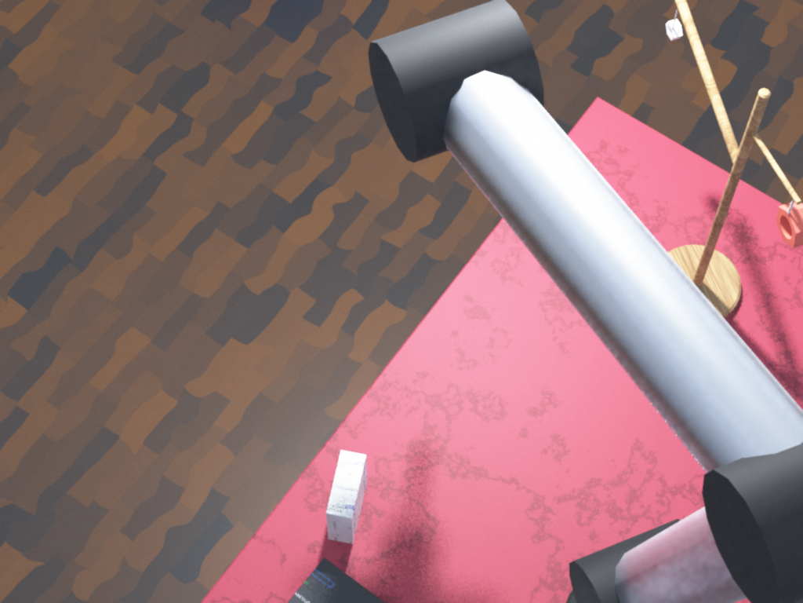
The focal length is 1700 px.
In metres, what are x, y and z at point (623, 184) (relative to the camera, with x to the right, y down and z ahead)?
(0.272, -0.144, 2.090)

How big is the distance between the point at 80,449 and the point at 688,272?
1069 millimetres

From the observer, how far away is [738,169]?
177.4 cm

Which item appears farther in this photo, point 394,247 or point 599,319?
point 394,247

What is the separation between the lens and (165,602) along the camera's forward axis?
8.279 ft

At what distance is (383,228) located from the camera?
2.812m

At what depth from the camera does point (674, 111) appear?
292.1 cm

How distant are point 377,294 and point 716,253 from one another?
0.836 m

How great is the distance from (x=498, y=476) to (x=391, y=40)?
2.206 ft

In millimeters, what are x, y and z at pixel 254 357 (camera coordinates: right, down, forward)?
(-233, 89, 2704)

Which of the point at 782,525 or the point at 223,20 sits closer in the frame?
the point at 782,525

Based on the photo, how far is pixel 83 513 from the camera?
2.585m

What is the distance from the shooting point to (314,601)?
5.978 ft

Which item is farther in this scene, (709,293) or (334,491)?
(709,293)

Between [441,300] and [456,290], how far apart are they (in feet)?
0.069

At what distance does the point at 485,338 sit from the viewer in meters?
1.994

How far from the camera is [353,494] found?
71.47 inches
